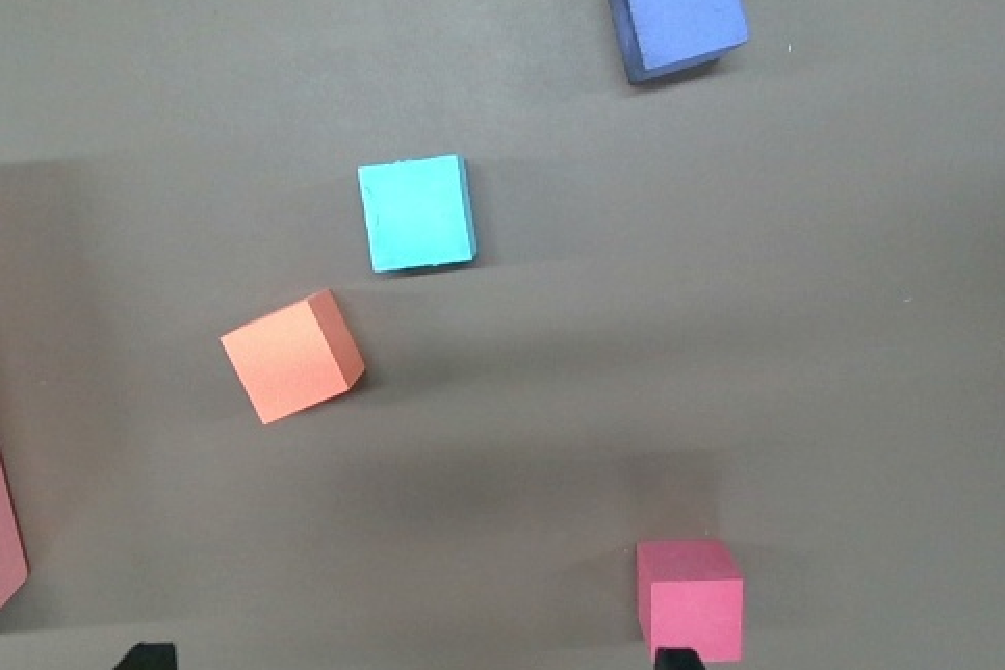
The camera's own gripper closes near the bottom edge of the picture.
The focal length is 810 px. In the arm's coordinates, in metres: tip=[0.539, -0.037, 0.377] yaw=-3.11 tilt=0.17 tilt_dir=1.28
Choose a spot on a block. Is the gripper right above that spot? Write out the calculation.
Block: pixel (679, 17)
Going straight down, the gripper lands at: (485, 313)
Offset right in the picture ≈ 0.109 m
Offset up in the picture ≈ 0.172 m
Picture right, in the arm's axes = (cos(yaw), sin(yaw)) = (cos(-3.11), sin(-3.11)) = (-1.000, -0.032)
Picture up, in the arm's axes = (-sin(yaw), cos(yaw)) = (0.032, -1.000)
Move = offset right × picture right + offset up × picture up = 0.109 × (-1.000, -0.032) + 0.172 × (0.032, -1.000) = (-0.103, -0.175) m
Goal = tip + move = (0.539, -0.037) + (-0.103, -0.175) = (0.436, -0.212) m
Distance to move = √((-0.103)² + (-0.175)²) = 0.203 m
Lined up (within 0.02 m)? 0.203 ≥ 0.02, so no
